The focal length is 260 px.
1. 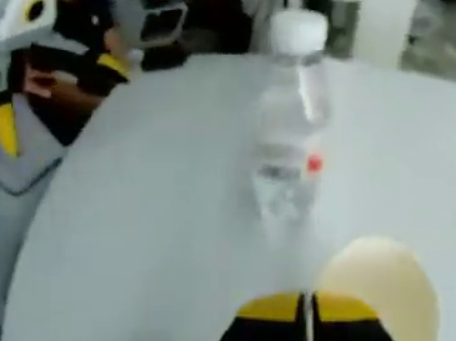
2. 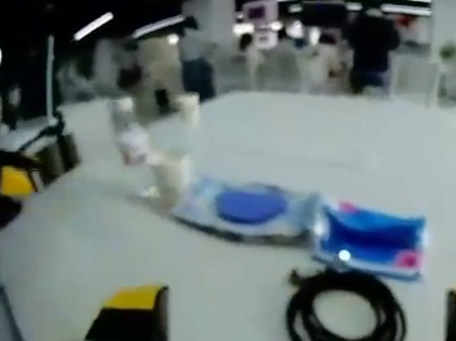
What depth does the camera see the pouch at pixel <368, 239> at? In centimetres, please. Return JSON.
{"value_cm": 27.2}

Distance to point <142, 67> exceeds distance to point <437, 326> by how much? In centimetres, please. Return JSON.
{"value_cm": 472.8}

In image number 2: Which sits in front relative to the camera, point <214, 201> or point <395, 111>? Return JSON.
{"value": "point <214, 201>"}

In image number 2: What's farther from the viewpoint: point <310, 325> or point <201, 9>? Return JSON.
{"value": "point <201, 9>"}

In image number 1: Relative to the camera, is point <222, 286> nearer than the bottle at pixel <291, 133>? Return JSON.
{"value": false}

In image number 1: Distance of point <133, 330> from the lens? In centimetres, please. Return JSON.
{"value_cm": 18.5}

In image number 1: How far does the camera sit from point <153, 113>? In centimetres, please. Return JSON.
{"value_cm": 37.8}

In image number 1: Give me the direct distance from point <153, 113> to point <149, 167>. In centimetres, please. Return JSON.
{"value_cm": 11.1}

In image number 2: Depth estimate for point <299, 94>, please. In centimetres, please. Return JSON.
{"value_cm": 106.2}

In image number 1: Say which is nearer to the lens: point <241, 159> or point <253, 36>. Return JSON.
{"value": "point <241, 159>"}

